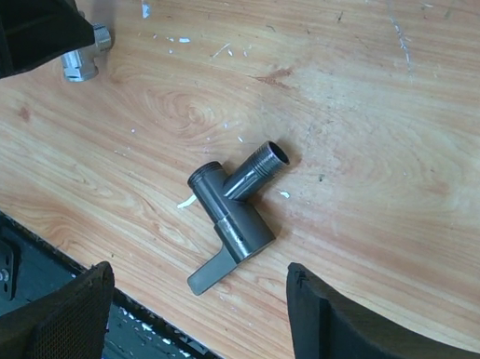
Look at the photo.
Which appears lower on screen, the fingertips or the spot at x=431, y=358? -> the spot at x=431, y=358
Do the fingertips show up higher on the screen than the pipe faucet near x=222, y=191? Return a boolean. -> false
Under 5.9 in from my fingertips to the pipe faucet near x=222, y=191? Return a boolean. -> true
